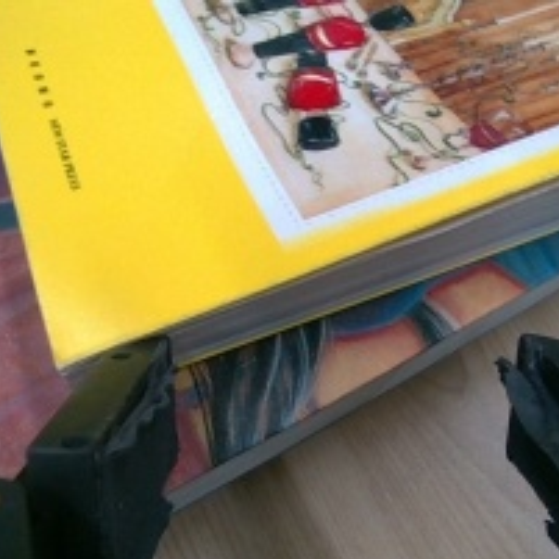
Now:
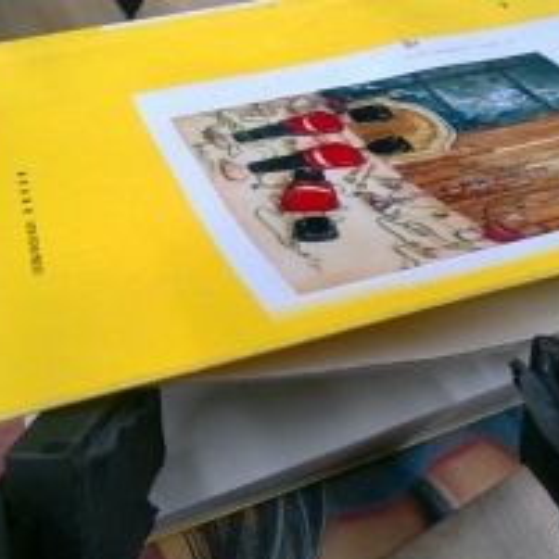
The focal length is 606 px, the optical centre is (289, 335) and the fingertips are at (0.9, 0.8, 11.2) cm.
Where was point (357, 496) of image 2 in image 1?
[356, 320]
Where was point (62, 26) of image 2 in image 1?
out of view
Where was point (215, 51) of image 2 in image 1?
out of view
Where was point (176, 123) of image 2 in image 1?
out of view
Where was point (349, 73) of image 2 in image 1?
out of view
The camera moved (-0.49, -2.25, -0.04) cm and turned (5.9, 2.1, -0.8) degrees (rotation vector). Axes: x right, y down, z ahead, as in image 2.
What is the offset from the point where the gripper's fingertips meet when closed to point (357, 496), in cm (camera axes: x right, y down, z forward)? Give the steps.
In image 1: (356, 320)
Lens distortion: small
With the camera's turn undone = (356, 320) rotated by (-5.9, -2.1, 0.8) degrees = (334, 383)
Shift in y = 383 - 496 = -113 px
Pixels from centre = 383 - 335 = 48 px
Depth = (focal length * move down - pixels from centre * move ahead) / shift = (606 * (-2.25) - 48 * (-0.04)) / (-113) = (-1363.5 - (-1.92)) / (-113) = -1361.58 / (-113) = 12.0 cm
Right of the camera = (x - centre x) * depth / focal length = (357 - 289) * 12.0 / 606 = 1.3 cm
Down from the camera = (y - centre y) * depth / focal length = (496 - 335) * 12.0 / 606 = 3.2 cm
Offset = (right, down, depth) - fingertips = (1.3, 3.2, 12.0) - (0.9, 0.8, 11.2) = (0.4, 2.4, 0.8) cm
Between the fingers? no
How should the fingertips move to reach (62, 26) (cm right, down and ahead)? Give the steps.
In image 1: out of view, so can't triangulate
Depth by eye ~ 27.6 cm
Right of the camera = (x - centre x) * depth / focal length = (62 - 289) * 27.6 / 606 = -10.3 cm
Down from the camera = (y - centre y) * depth / focal length = (26 - 335) * 27.6 / 606 = -14.1 cm
Offset = (right, down, depth) - fingertips = (-10.3, -14.1, 27.6) - (0.9, 0.8, 11.2) = (-11.2, -14.9, 16.4) cm
Between the fingers? no
